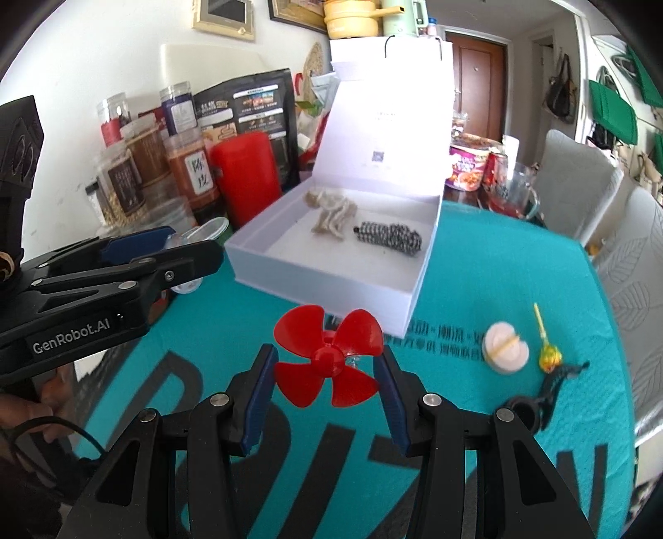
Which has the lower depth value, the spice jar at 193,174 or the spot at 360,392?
The closer one is the spot at 360,392.
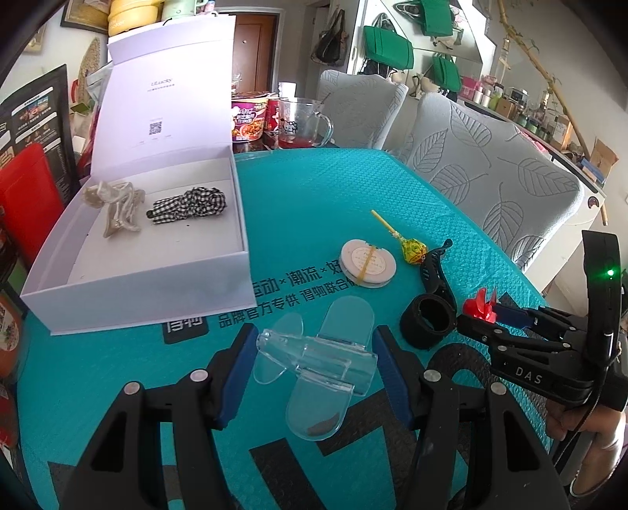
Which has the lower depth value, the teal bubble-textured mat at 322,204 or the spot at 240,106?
The closer one is the teal bubble-textured mat at 322,204.
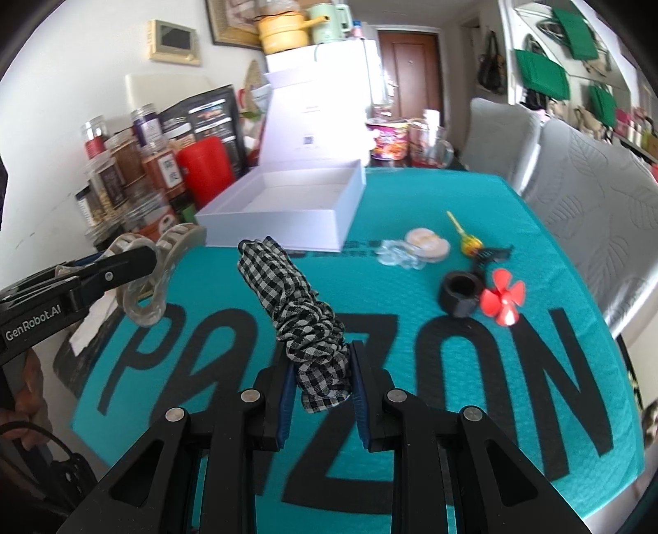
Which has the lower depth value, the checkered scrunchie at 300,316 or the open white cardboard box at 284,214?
The closer one is the checkered scrunchie.
